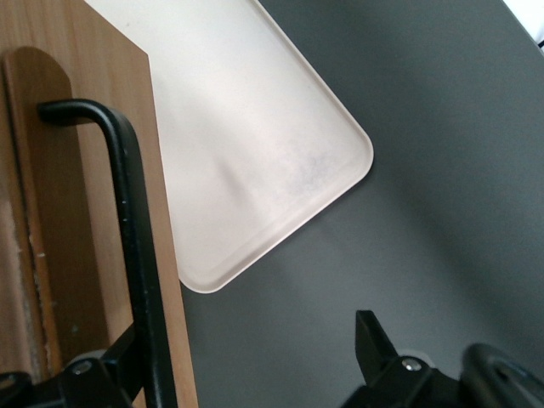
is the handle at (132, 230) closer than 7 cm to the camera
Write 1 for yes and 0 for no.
0
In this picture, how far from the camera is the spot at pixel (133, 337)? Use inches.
4.6 in
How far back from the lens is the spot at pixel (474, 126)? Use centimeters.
34.0 cm
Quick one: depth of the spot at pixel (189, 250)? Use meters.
0.389 m
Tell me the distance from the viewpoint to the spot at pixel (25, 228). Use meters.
0.112 m
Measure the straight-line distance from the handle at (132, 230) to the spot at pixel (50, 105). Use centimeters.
5.9 cm
